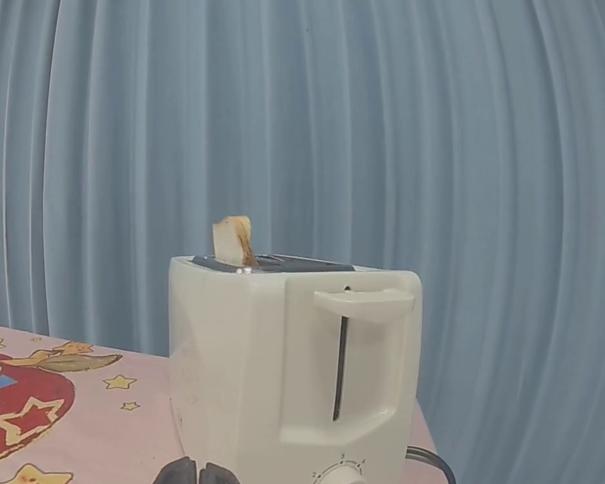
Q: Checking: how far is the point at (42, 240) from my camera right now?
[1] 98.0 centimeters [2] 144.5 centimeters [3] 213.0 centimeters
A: 1
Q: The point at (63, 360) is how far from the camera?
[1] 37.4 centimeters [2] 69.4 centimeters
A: 1
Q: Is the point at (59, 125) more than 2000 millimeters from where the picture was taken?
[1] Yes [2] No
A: 2
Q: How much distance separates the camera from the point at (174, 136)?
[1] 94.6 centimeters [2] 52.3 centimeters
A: 1
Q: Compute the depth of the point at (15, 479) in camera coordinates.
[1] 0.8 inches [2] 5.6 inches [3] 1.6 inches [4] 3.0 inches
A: 2
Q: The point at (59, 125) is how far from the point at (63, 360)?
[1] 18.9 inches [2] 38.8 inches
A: 2
